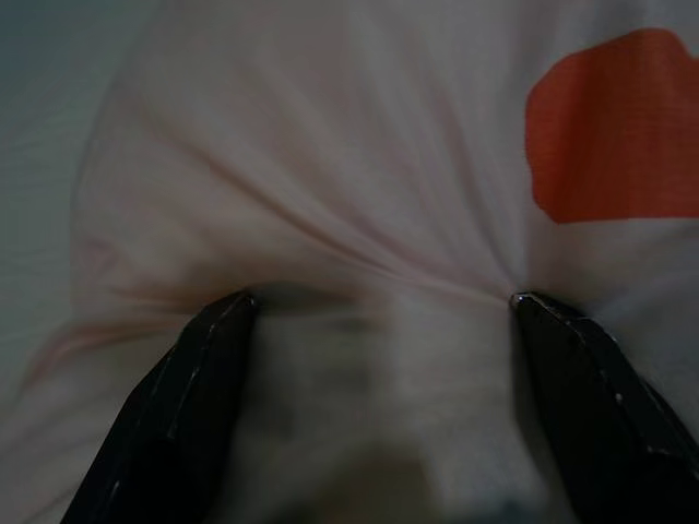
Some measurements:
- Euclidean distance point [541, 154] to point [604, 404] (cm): 5
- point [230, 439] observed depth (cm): 9
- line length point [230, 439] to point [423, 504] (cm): 4
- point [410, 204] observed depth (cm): 11
